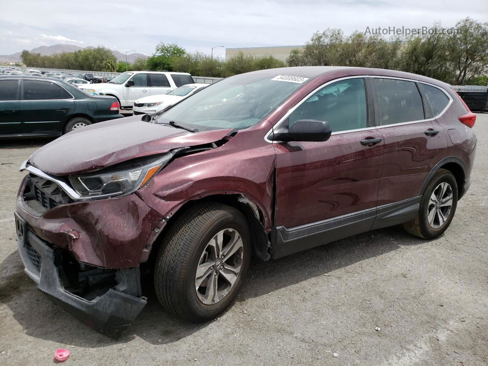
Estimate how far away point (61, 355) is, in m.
2.436
